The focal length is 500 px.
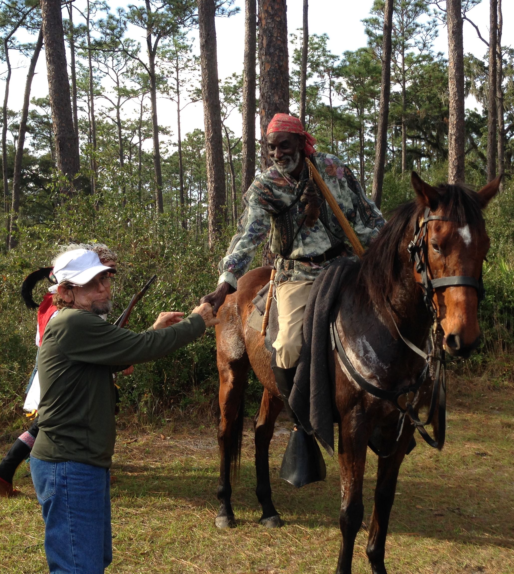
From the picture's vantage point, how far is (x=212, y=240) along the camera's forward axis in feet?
27.8

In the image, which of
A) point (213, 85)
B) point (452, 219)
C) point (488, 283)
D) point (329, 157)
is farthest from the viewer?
point (213, 85)

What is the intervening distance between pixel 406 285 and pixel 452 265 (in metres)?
0.42

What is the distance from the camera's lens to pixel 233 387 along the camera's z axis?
4.44 metres

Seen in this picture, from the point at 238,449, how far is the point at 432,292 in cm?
276

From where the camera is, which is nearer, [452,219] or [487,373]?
[452,219]

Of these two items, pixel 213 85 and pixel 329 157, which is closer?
pixel 329 157

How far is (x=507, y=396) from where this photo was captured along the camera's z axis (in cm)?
773

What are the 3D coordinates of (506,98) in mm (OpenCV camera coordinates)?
(15425, -11671, 30891)

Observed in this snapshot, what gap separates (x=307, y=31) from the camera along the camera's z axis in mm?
20766

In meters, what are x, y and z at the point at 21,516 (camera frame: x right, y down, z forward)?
(-1.95, 1.89, 4.12)

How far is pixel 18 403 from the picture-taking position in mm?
6273

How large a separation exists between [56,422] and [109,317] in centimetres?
450

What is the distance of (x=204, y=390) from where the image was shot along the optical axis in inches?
278

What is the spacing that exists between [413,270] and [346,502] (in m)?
1.41

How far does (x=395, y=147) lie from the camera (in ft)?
136

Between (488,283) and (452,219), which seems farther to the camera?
(488,283)

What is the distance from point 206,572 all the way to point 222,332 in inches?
75.0

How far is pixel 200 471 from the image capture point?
527 centimetres

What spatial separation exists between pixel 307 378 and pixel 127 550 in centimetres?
194

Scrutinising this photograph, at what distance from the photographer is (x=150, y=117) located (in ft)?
138

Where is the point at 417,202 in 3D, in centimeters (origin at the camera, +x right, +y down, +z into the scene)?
(85, -45, 263)

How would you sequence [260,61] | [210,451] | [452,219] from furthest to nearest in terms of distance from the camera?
[260,61] > [210,451] > [452,219]
